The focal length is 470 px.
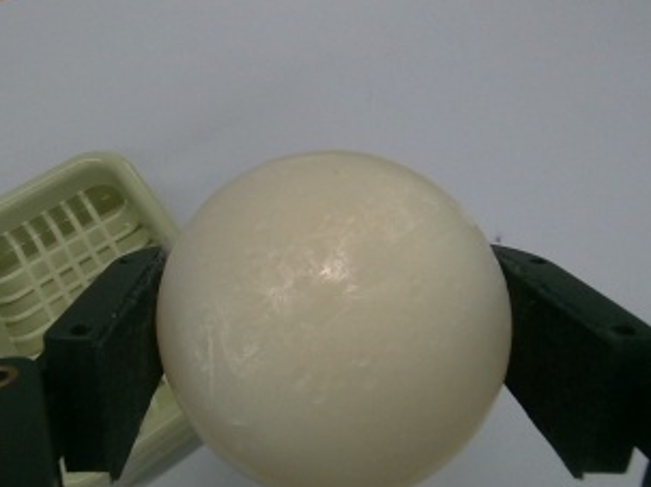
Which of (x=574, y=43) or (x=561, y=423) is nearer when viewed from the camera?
(x=561, y=423)

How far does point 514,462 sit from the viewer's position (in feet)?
0.598

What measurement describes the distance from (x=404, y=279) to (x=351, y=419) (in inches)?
0.91

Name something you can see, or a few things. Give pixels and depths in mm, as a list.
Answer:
- small pale green tray [35,258]: 186 mm
- cream-coloured ball [334,322]: 73 mm

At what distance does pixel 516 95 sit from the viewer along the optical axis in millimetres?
268

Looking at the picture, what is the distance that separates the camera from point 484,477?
17.9 centimetres

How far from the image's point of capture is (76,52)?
0.261 metres

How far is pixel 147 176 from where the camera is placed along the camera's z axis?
0.227 meters

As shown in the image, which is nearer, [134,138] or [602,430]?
[602,430]

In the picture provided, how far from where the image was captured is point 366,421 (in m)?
0.071

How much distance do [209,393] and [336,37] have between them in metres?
0.255

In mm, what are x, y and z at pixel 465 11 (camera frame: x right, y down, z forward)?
(84, -142, 297)

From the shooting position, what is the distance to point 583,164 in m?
0.250

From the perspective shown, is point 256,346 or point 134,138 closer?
point 256,346

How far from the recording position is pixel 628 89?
27.7cm

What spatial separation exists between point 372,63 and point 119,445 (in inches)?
9.85

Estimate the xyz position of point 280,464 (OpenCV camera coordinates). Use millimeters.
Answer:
(-7, 34, 70)
